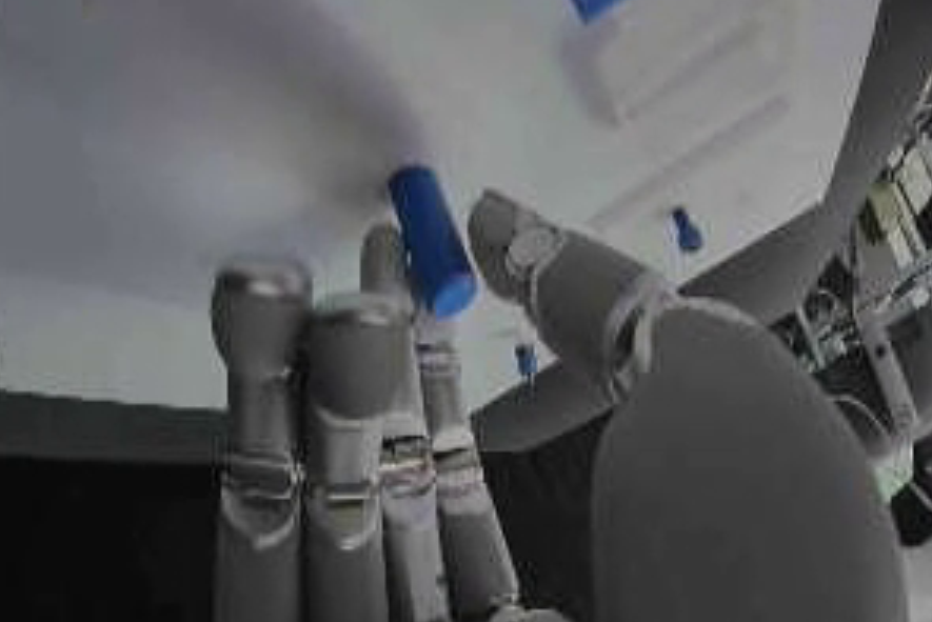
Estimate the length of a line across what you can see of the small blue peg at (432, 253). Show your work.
True span ≈ 4.2 cm
Opposite edges: (402, 172), (456, 317)
Span in the image = √((456 − 402)² + (317 − 172)²) = 155 px
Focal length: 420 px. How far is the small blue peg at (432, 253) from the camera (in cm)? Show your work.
Depth = focal length × true span / span in the image = 420 × 4.2 / 155 = 11.4 cm
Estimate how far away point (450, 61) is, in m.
0.11
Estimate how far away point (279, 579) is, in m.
0.07
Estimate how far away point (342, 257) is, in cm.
15.0
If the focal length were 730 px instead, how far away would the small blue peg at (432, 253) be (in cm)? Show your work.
Depth = focal length × true span / span in the image = 730 × 4.2 / 155 = 19.8 cm
